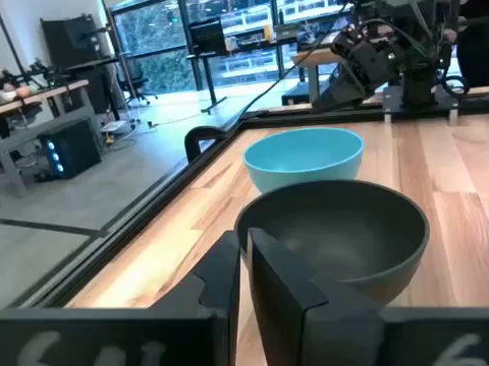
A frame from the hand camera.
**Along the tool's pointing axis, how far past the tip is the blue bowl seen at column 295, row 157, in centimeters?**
Approx. 37.5 centimeters.

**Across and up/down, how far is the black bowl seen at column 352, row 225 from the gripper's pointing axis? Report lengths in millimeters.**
Right: 128 millimeters, then down: 89 millimeters.

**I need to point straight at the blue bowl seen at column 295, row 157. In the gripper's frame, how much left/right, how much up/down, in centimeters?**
Right: 11.5 centimeters, then down: 6.9 centimeters.

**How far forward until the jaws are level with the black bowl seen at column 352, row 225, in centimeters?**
Approx. 19.1 centimeters.

